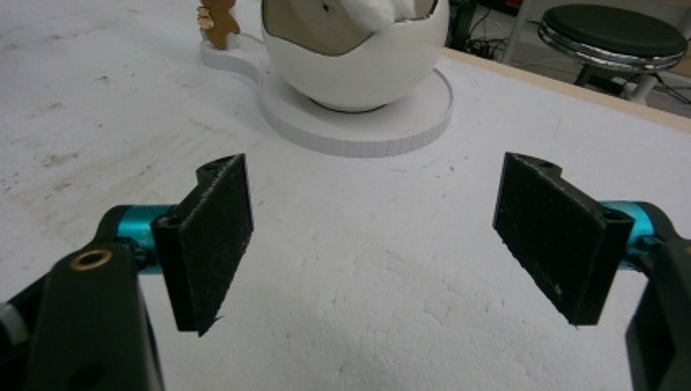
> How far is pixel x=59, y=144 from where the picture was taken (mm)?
253 mm
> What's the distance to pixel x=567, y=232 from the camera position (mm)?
83 mm
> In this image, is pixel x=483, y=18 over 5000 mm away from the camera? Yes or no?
No
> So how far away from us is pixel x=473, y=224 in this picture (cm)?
21.9 cm
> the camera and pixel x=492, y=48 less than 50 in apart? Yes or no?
No
